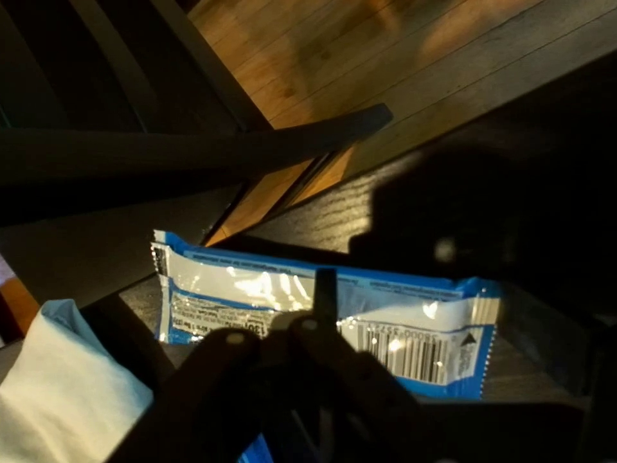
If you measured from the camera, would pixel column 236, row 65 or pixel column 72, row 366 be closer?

pixel column 72, row 366

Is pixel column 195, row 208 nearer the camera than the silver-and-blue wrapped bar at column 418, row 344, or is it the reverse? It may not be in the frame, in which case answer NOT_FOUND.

the silver-and-blue wrapped bar at column 418, row 344

